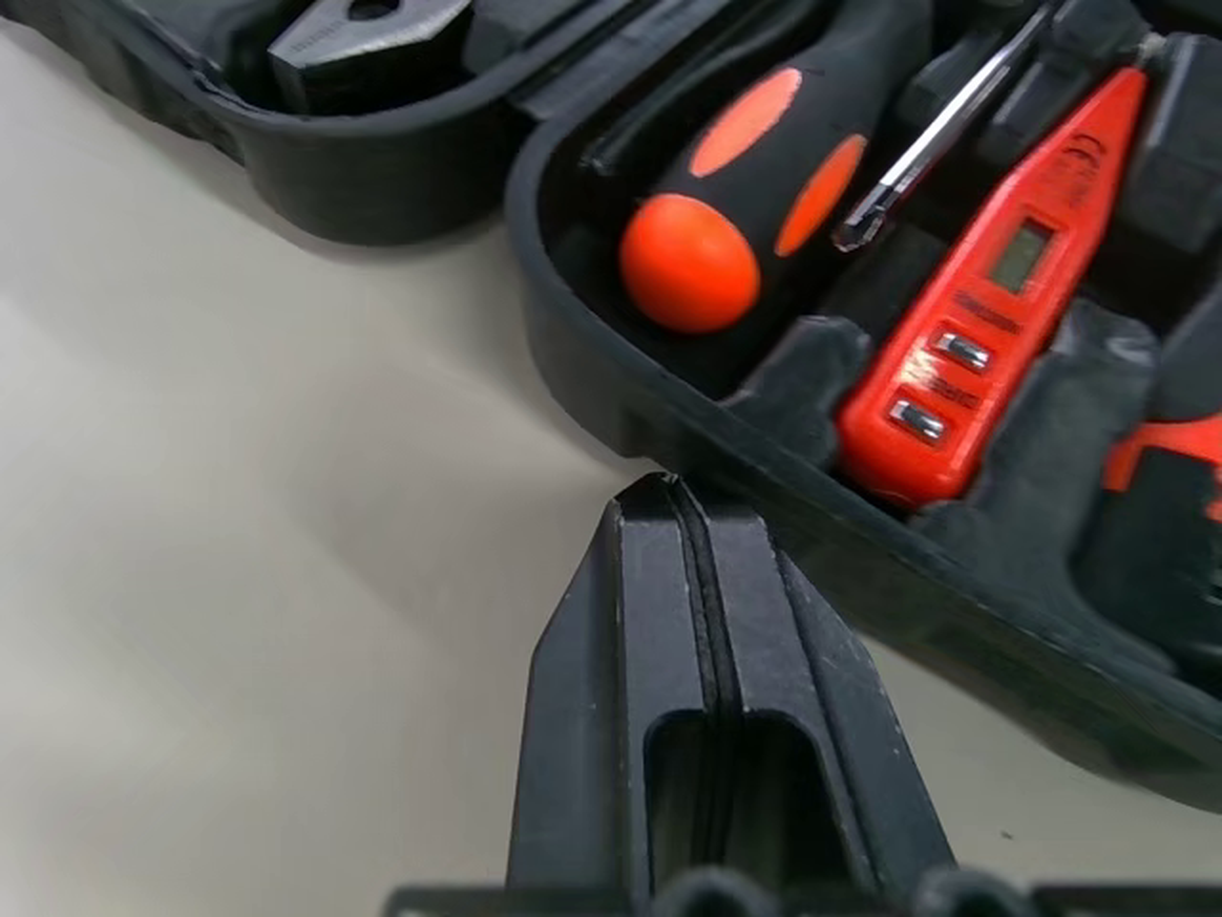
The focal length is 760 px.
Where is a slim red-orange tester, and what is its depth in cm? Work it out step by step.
Location: (982, 318)
Opposite edges: (951, 250), (1061, 313)
Apparent size = √((1061 - 951)² + (313 - 250)²) = 127 px
Real size ≈ 1.8 cm
Distance = focal length × real size / apparent size = 760 × 1.8 / 127 = 10.8 cm
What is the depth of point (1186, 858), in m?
0.092
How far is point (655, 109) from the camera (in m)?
0.114
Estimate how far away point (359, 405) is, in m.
0.112
